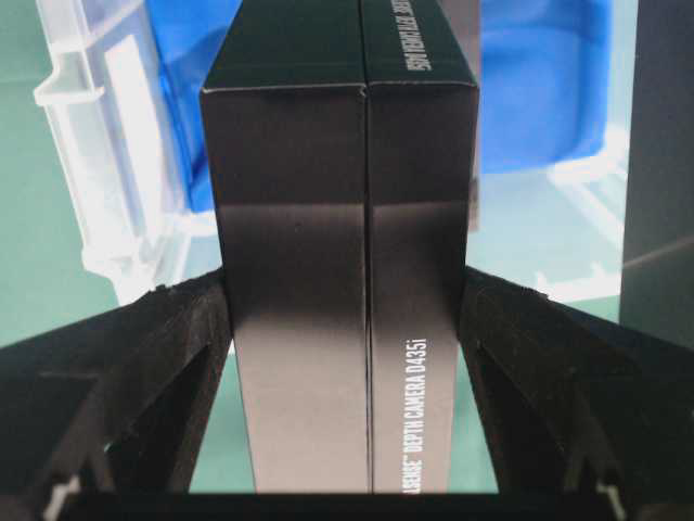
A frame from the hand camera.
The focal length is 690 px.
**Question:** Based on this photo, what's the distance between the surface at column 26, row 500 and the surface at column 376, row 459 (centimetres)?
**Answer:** 10.7 centimeters

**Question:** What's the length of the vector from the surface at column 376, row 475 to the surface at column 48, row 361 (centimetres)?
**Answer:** 10.5 centimeters

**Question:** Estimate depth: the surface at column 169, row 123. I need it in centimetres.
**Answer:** 39.9 centimeters

